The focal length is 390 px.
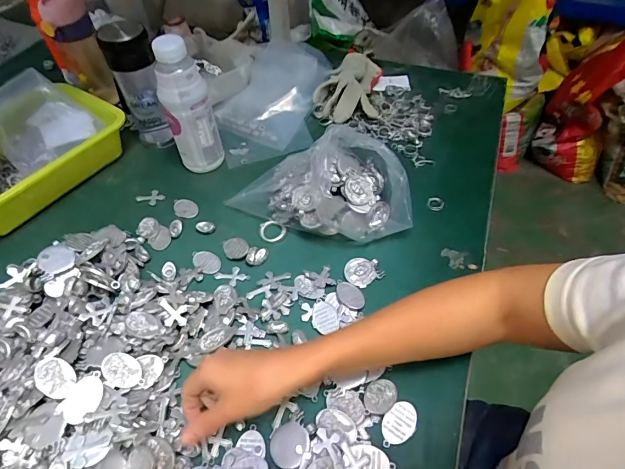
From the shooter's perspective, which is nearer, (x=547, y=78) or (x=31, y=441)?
(x=31, y=441)

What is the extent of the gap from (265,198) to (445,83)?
458mm

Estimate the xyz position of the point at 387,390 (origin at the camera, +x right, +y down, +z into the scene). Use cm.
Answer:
(7.7, 16.1, 40.2)

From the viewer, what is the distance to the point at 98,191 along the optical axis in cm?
59.6

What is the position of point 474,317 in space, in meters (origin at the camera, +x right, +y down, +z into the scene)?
(0.151, 0.077, 0.364)

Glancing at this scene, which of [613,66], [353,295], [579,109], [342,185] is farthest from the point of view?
[579,109]

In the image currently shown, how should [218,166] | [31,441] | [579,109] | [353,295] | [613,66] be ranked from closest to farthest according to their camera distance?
[31,441], [353,295], [218,166], [613,66], [579,109]

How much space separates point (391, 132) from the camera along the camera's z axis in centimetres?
67.7

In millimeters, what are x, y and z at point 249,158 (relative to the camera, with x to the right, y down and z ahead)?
(-106, -128, 655)

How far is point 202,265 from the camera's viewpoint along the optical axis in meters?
0.508

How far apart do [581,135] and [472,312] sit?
1.535 m

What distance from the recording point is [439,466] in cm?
36.0

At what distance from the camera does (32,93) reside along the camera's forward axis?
2.022 feet

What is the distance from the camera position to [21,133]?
0.618 meters

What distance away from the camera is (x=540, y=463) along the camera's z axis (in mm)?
243

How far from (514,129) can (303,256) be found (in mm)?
1424

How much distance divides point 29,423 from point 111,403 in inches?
2.88

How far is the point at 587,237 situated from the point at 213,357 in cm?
171.2

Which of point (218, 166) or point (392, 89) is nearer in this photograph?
point (218, 166)

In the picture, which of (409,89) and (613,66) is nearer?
(409,89)

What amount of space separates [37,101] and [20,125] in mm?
46

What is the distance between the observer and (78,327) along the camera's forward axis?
43.1cm

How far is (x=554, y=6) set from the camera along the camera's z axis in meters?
1.363
